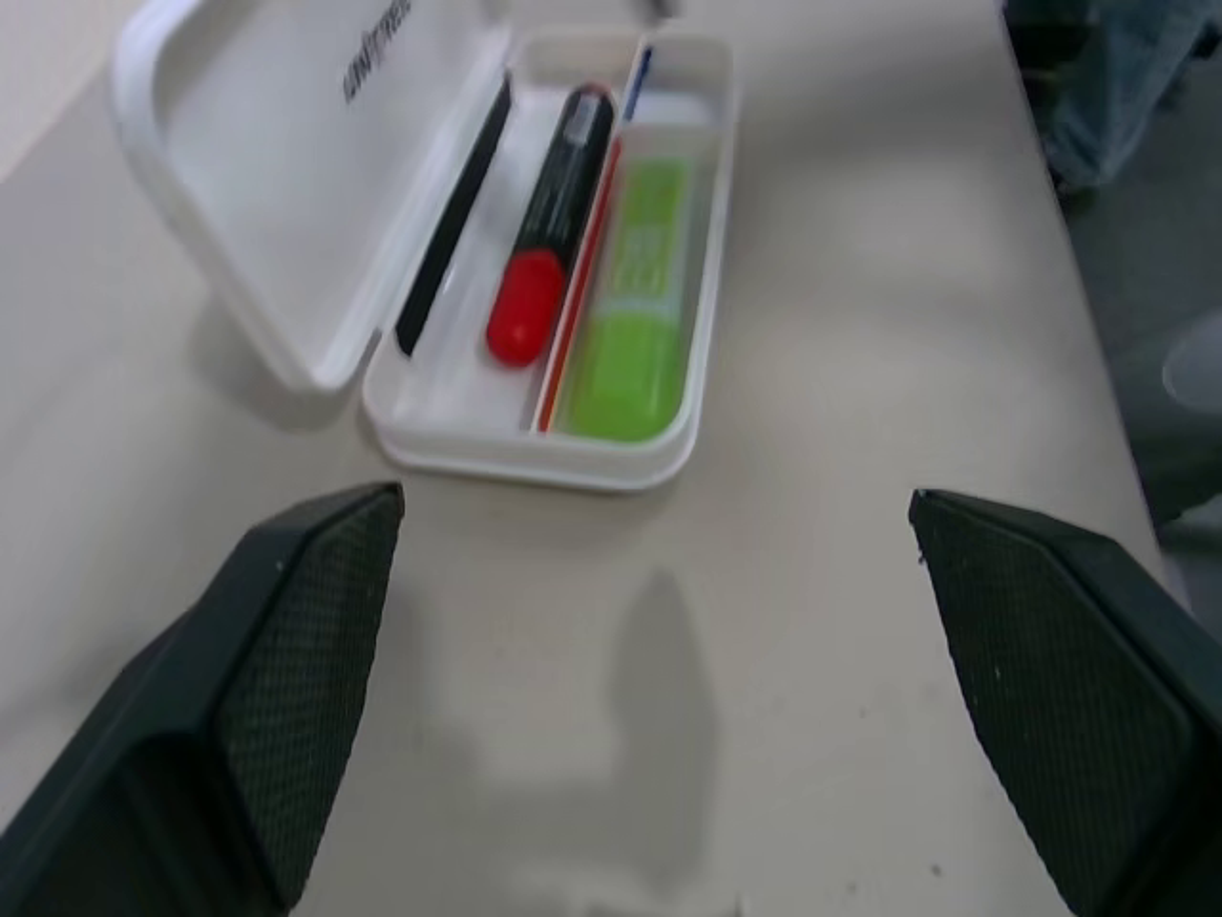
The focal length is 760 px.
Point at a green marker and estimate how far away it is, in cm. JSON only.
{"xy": [625, 392], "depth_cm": 20.3}
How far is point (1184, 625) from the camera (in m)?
0.07
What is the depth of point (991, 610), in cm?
8.4
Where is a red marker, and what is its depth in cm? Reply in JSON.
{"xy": [531, 285], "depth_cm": 22.6}
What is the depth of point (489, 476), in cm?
20.0
